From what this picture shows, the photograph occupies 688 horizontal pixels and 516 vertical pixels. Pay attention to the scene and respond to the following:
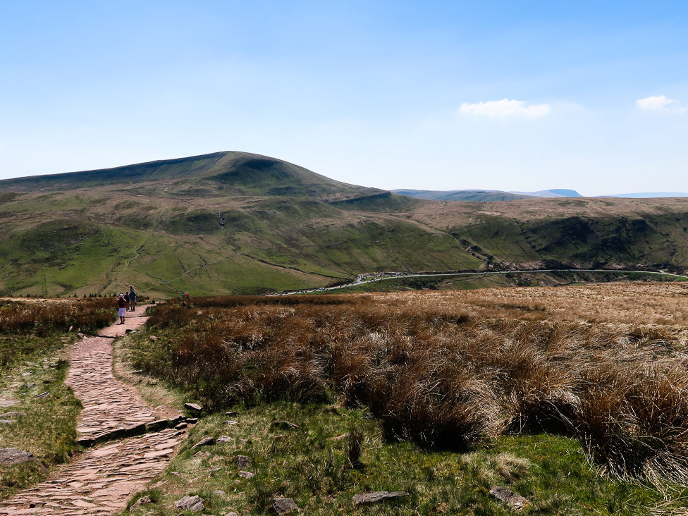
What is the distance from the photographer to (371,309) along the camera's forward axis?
69.7ft

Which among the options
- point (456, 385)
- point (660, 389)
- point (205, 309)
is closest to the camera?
point (660, 389)

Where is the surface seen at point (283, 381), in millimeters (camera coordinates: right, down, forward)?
(-2059, 4171, 11038)

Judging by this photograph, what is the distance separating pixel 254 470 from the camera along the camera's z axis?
714 centimetres

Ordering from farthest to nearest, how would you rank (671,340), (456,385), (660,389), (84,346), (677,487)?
1. (84,346)
2. (671,340)
3. (456,385)
4. (660,389)
5. (677,487)

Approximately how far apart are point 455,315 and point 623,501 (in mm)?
14442

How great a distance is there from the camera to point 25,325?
1864cm

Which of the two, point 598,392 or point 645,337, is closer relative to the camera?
point 598,392

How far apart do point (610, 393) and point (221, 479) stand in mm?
8561

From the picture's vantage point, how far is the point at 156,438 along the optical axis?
29.4 ft

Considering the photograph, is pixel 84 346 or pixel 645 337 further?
pixel 84 346

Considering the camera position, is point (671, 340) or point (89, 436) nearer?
point (89, 436)

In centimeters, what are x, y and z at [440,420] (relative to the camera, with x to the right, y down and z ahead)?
(218, 370, 750)

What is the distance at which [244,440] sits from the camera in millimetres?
8380

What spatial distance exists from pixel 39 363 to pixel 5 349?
90.5 inches

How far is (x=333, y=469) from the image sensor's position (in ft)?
22.2

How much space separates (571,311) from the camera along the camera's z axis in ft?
72.5

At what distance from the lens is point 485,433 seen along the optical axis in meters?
7.48

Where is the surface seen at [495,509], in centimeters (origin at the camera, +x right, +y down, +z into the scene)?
(230, 382, 504)

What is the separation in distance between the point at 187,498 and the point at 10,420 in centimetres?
683

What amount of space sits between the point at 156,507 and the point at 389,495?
4206 millimetres

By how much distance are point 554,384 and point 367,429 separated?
4640mm

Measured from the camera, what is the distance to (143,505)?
236 inches
